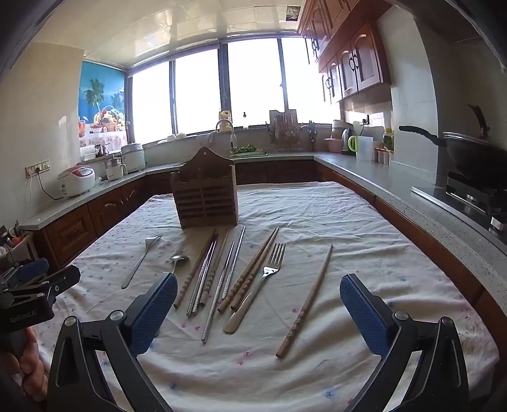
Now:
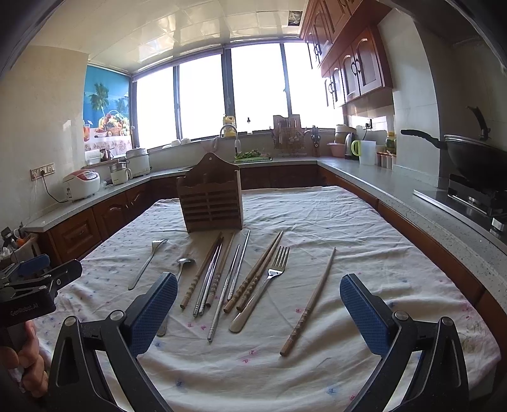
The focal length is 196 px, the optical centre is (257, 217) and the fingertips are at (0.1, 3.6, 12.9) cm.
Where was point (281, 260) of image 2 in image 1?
[276, 257]
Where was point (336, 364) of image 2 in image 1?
[334, 366]
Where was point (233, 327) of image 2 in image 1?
[227, 328]
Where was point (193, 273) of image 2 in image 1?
[187, 271]
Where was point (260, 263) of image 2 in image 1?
[255, 261]
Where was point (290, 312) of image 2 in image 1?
[286, 311]
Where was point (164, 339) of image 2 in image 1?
[158, 340]
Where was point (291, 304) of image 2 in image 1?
[287, 304]
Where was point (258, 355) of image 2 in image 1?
[253, 356]
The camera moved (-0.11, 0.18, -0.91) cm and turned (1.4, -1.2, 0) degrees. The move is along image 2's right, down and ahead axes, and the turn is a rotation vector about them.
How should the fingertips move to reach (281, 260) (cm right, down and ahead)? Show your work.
Match in image 1: (276, 257)
Lens distortion: small
Without the rotation = (276, 257) rotated by (-1.4, 1.2, 0) degrees = (280, 262)
Disparity in y = 262 - 260 = 2 px, too small to triangulate
Depth by eye: about 32.8 cm
Right of the camera = (x - centre x) * depth / focal length = (281 - 257) * 32.8 / 196 = 4.0 cm
Down from the camera = (y - centre y) * depth / focal length = (260 - 217) * 32.8 / 196 = 7.2 cm
Offset = (right, down, depth) - fingertips = (4.0, 7.2, 32.8) - (0.1, 3.6, 12.9) = (3.9, 3.6, 19.9) cm
Between the fingers? no
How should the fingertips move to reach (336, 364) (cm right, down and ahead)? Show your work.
Match in image 1: (334, 366)
Lens distortion: too large to triangulate
Depth by eye: about 13.7 cm
Right of the camera: about 7.7 cm
Down from the camera: about 14.2 cm
Offset = (right, down, depth) - fingertips = (7.7, 14.2, 13.7) - (0.1, 3.6, 12.9) = (7.6, 10.6, 0.8) cm
Between the fingers? no
